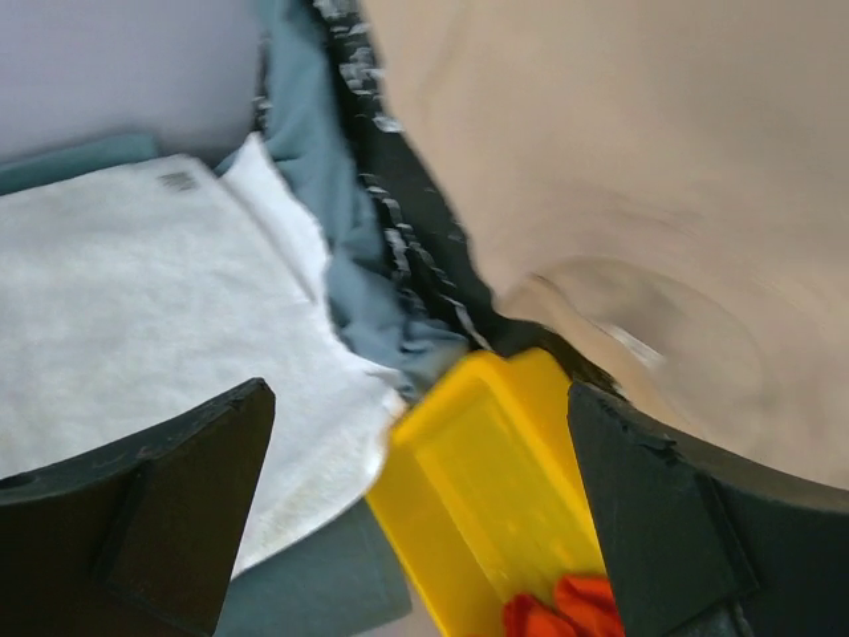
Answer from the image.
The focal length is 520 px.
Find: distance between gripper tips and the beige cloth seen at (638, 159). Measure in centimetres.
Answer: Roughly 16.9 centimetres
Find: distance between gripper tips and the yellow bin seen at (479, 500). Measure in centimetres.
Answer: Roughly 31.9 centimetres
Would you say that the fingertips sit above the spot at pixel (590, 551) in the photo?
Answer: Yes
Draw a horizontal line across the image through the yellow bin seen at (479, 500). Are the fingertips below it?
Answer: No
